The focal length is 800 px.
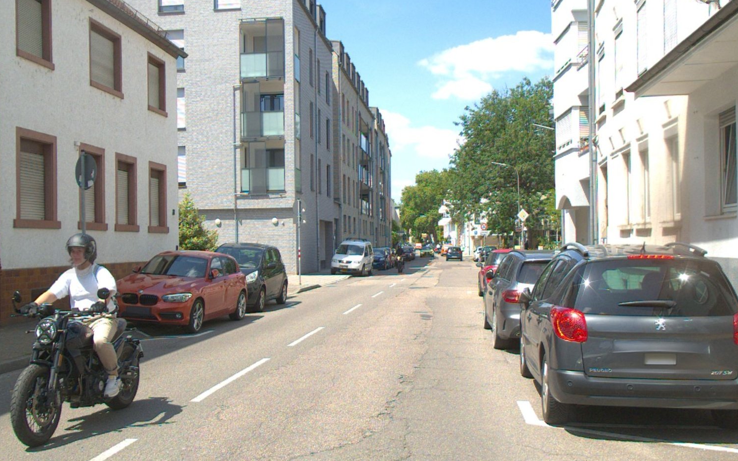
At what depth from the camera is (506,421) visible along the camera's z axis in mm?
6689

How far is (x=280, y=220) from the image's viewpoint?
1601 inches

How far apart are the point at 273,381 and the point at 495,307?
510 cm

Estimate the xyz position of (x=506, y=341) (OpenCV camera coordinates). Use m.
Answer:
(2.07, 1.61, 12.13)

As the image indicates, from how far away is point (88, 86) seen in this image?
58.5ft

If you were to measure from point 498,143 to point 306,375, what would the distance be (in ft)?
234

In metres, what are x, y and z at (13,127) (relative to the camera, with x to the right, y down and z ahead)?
(-6.69, -1.86, 14.78)

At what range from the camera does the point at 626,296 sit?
6406 mm

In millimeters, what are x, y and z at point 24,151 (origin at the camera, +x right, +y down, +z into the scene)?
(-6753, -1472, 15393)

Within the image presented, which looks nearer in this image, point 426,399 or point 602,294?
point 602,294

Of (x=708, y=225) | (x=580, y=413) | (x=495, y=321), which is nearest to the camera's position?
(x=580, y=413)

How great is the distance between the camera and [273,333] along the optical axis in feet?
45.2

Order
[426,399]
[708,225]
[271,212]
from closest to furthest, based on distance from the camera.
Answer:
[426,399]
[708,225]
[271,212]

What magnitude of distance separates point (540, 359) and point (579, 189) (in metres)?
20.6

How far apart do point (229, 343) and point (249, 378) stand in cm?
378

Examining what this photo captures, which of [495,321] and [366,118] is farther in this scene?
[366,118]

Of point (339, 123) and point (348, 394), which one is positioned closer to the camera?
point (348, 394)

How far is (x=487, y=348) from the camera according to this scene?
11827mm

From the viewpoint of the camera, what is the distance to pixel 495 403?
24.8 ft

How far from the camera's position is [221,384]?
834 centimetres

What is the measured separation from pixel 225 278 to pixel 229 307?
77cm

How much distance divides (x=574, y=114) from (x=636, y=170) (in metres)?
8.15

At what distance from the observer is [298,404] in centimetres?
722
